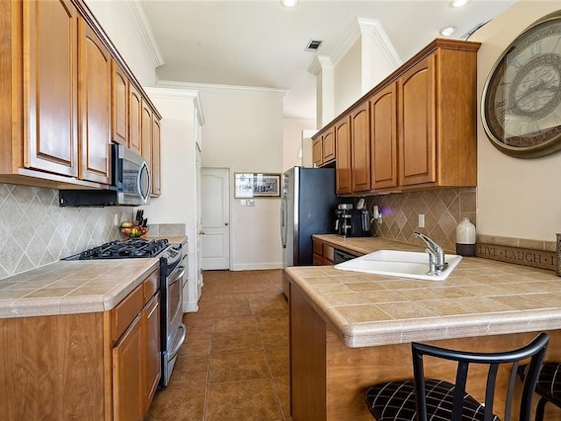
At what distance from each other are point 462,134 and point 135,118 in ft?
8.34

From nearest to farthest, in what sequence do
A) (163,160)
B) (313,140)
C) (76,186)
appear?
(76,186) < (163,160) < (313,140)

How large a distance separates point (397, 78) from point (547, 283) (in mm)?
1778

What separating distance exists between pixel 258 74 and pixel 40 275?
465cm

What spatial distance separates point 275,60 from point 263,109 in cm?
128

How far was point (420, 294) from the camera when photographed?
3.75ft

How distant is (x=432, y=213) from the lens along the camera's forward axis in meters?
2.50

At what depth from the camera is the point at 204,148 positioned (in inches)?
230

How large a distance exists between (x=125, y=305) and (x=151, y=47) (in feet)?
13.3

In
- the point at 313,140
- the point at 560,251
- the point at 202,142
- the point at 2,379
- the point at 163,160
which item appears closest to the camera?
the point at 2,379

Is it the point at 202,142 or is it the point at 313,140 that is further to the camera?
the point at 202,142

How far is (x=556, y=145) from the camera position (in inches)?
59.0

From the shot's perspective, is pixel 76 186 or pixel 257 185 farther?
pixel 257 185

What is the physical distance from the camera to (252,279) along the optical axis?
519cm

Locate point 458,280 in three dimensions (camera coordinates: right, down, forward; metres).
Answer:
(0.80, 0.31, 1.36)

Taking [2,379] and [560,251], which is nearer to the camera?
[2,379]

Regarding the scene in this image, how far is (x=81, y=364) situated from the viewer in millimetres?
1230

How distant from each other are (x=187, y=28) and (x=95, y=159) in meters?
2.95

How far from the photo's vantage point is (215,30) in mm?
3967

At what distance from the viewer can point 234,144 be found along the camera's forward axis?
5918 mm

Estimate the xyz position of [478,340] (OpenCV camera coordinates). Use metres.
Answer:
(0.74, 0.49, 1.14)

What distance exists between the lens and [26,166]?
1177mm

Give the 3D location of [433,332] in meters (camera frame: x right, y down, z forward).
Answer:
(0.45, 0.36, 0.89)
